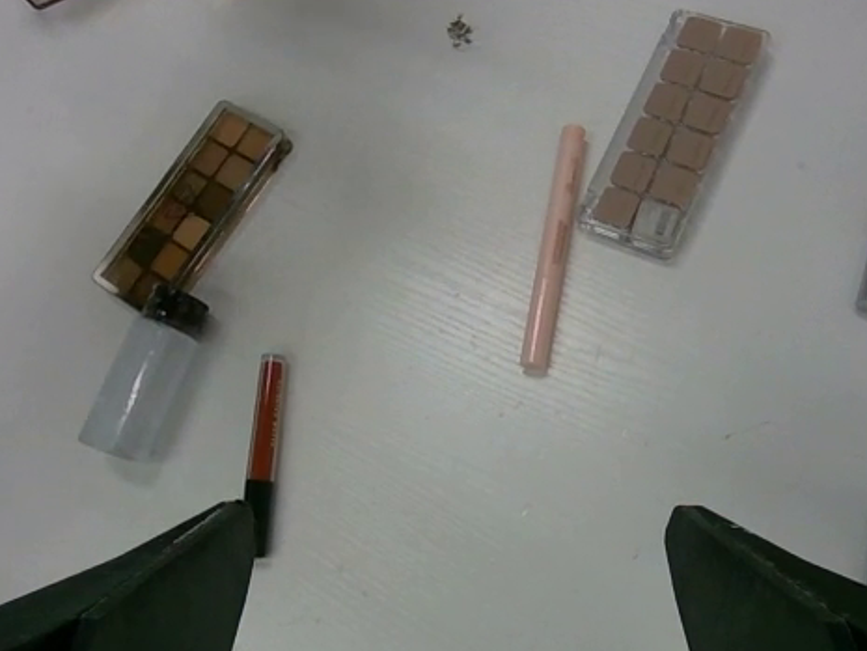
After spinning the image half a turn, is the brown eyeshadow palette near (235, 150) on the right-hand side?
yes
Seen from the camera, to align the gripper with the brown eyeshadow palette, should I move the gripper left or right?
left
